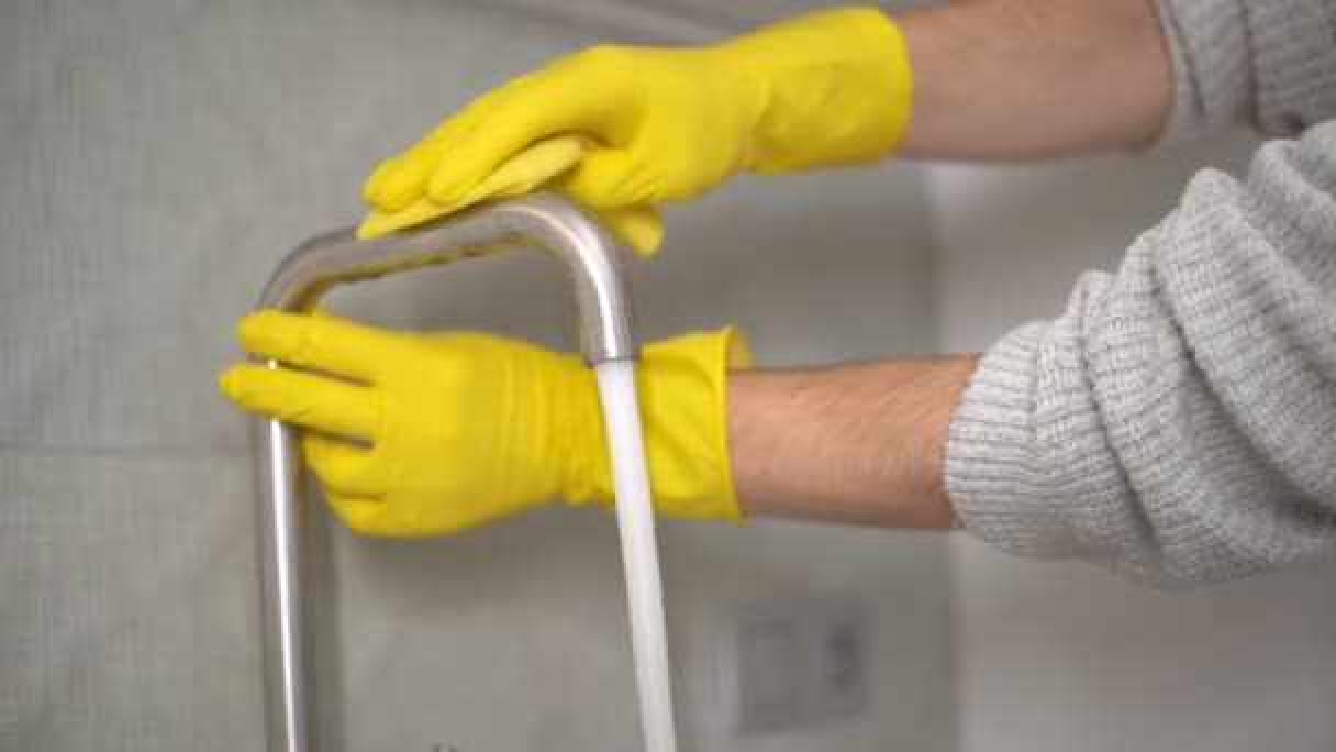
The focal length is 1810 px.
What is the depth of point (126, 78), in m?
1.048
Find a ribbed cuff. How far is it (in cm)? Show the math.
Position in the image: (1003, 454)
Edges: (994, 346), (1011, 550)
Size in pixels = sqrt((1011 - 994)**2 + (550 - 346)**2) = 205 px
Real size ~ 10.8 cm
Distance = focal length * real size / size in pixels = 1810 * 10.8 / 205 = 95.4 cm
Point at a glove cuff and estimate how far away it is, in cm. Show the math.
Position in the image: (682, 427)
Edges: (658, 509), (708, 333)
Size in pixels = sqrt((708 - 658)**2 + (509 - 333)**2) = 183 px
Real size ~ 10.8 cm
Distance = focal length * real size / size in pixels = 1810 * 10.8 / 183 = 106.8 cm
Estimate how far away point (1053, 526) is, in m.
0.950
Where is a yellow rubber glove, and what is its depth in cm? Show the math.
Position in the image: (480, 423)
Edges: (225, 392), (726, 440)
Size in pixels = sqrt((726 - 225)**2 + (440 - 392)**2) = 503 px
Real size ~ 28.7 cm
Distance = focal length * real size / size in pixels = 1810 * 28.7 / 503 = 103.3 cm
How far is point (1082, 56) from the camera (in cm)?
119.1
